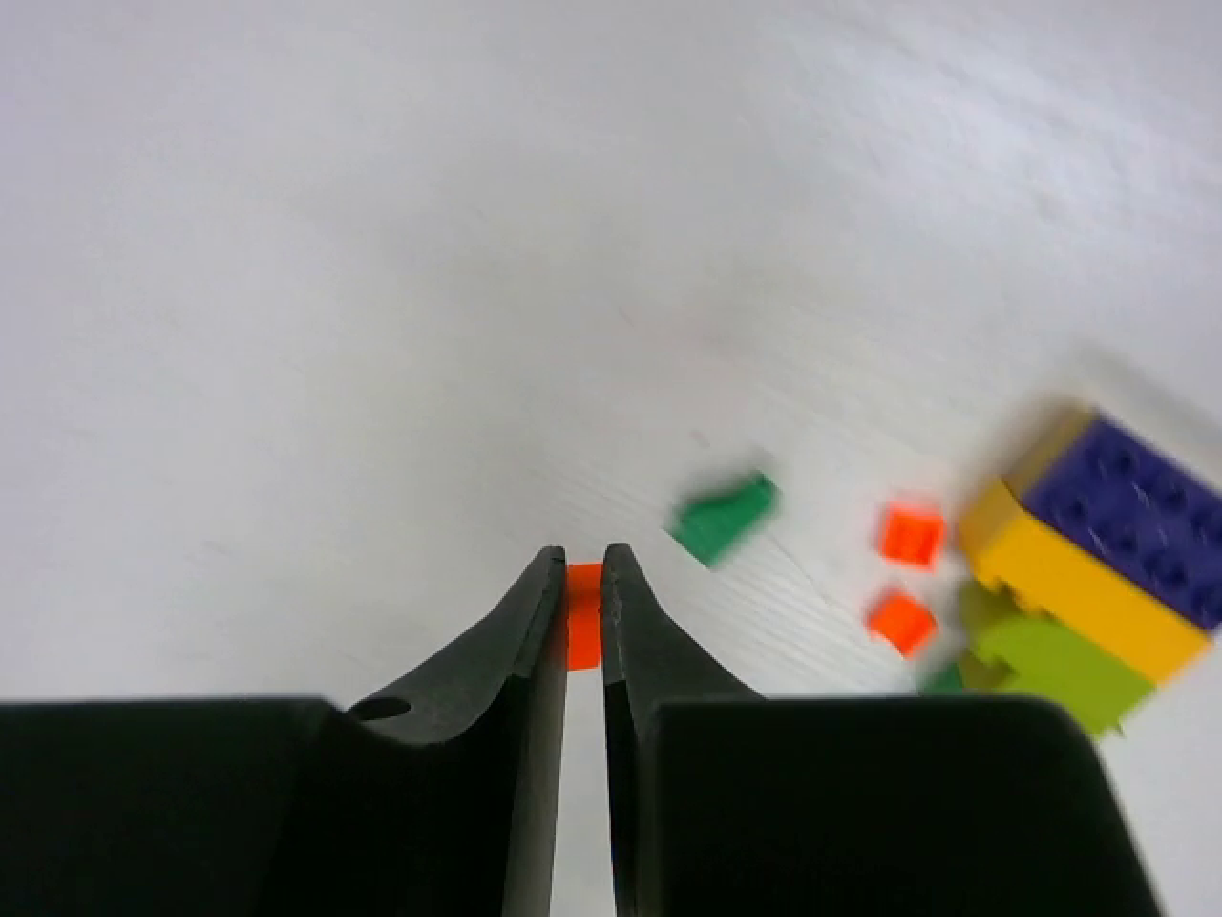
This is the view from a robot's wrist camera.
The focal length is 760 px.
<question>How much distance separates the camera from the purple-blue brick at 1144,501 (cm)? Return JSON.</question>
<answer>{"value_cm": 19.6}</answer>
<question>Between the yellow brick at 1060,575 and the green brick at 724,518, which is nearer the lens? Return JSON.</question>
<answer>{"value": "yellow brick"}</answer>
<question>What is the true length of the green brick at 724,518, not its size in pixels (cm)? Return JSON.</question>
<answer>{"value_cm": 3.5}</answer>
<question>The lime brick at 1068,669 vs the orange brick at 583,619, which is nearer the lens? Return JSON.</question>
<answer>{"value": "orange brick"}</answer>
